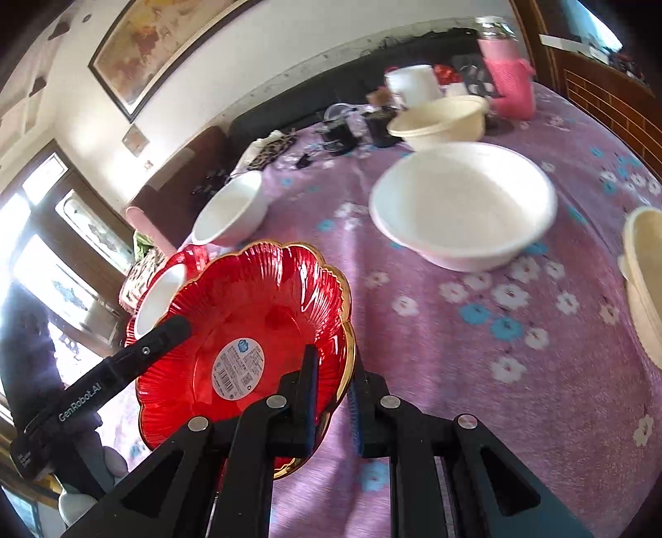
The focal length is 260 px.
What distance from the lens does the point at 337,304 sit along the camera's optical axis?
0.125 m

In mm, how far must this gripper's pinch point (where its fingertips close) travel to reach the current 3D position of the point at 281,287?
62

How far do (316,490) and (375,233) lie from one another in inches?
9.24

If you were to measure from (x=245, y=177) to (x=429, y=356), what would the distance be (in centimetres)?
39.2

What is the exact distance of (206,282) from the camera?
17.8 centimetres

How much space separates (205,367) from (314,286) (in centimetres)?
9.9

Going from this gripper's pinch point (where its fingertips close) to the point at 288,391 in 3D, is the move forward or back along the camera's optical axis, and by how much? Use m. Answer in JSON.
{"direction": "back", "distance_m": 0.043}

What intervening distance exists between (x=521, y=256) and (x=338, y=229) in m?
0.195

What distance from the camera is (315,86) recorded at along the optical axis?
45.50 inches

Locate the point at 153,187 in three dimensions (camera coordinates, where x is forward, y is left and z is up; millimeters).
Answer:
(1113, 981, 557)

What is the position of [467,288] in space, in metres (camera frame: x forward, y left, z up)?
(0.174, -0.107, -0.002)

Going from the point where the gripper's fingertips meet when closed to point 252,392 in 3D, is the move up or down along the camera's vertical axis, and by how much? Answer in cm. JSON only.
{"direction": "down", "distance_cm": 2.8}

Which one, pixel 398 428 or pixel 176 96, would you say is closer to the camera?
pixel 398 428

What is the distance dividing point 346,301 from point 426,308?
0.092m

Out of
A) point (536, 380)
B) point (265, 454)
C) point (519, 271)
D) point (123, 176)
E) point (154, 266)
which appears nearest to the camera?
point (265, 454)

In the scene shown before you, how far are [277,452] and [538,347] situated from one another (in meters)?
0.166

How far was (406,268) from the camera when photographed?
212mm

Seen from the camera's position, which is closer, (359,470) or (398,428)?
(398,428)

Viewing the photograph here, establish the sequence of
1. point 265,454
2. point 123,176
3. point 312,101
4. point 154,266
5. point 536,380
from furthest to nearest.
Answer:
1. point 123,176
2. point 154,266
3. point 312,101
4. point 536,380
5. point 265,454

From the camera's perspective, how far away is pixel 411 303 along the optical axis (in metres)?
0.191

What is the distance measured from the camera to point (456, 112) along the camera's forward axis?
273 millimetres

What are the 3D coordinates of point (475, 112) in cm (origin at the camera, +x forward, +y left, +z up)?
(19.9, -16.6, 19.4)

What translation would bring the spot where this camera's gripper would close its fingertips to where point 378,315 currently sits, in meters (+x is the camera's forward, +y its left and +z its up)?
(0.070, -0.040, 0.013)

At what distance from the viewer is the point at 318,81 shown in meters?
1.139

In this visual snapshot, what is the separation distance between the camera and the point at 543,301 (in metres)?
0.134

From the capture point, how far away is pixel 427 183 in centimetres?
21.7
